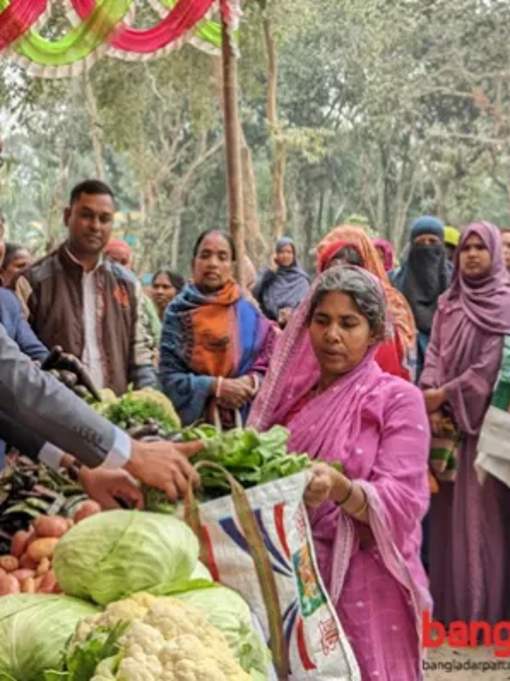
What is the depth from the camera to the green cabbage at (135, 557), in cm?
211.3
